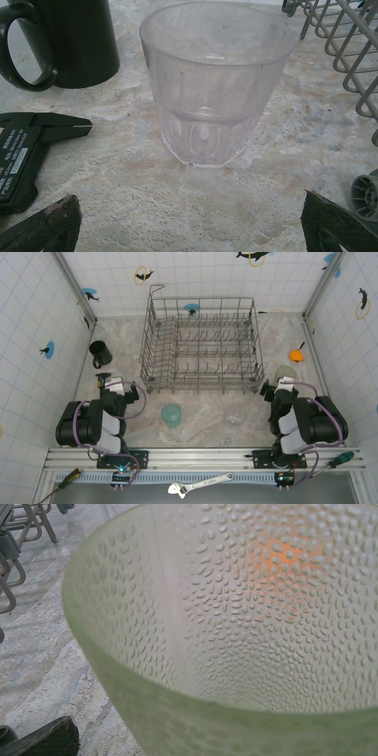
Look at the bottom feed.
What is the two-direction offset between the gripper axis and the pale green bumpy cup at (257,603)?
To center the pale green bumpy cup at (257,603) on the tool axis, the gripper moves 2.4 centimetres right and 2.6 centimetres up.

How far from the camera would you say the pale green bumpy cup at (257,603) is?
Along the camera's viewing axis, the pale green bumpy cup at (257,603) is 13.6 centimetres out.

